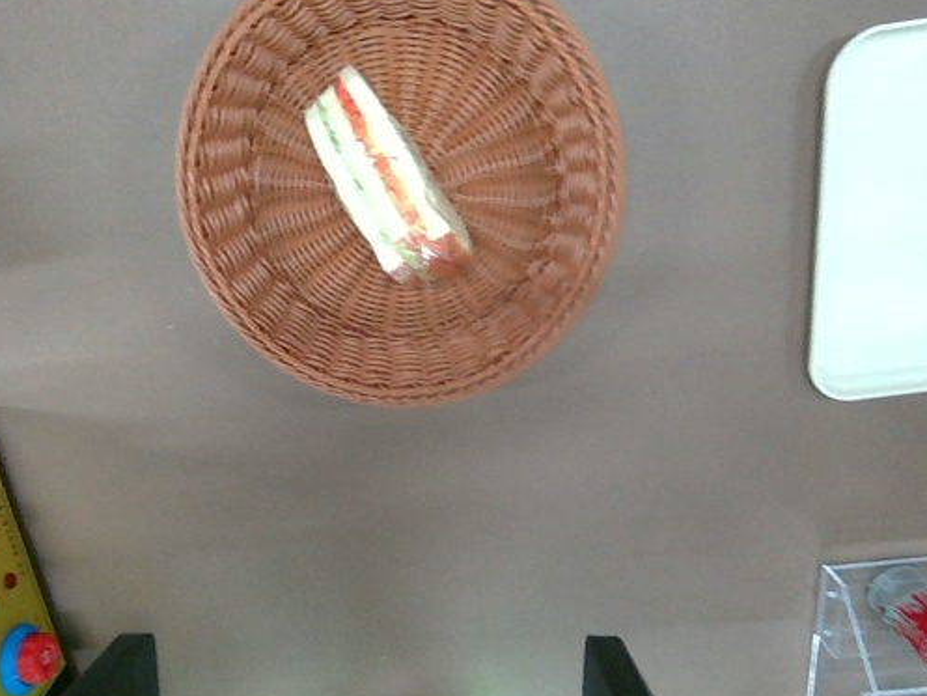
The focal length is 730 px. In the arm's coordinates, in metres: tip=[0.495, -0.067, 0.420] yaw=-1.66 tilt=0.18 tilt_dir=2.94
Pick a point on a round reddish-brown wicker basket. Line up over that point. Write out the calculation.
Round reddish-brown wicker basket: at (469, 55)
Where the gripper would land: (421, 302)
Error right in the image ≈ 0.034 m
Error up in the image ≈ 0.168 m
Image right, in the arm's axes = (cos(yaw), sin(yaw)) = (cos(-1.66), sin(-1.66)) = (-0.089, -0.996)
Image up, in the arm's axes = (-sin(yaw), cos(yaw)) = (0.996, -0.089)
Move = error right * image right + error up * image up = 0.034 * (-0.089, -0.996) + 0.168 * (0.996, -0.089) = (0.164, -0.049) m
Target = tip + move = (0.495, -0.067) + (0.164, -0.049) = (0.659, -0.116) m
Length of the move = sqrt(0.164^2 + (-0.049)^2) = 0.171 m
Lined up to begin with (within 0.02 m)? 0.171 >= 0.02, so no
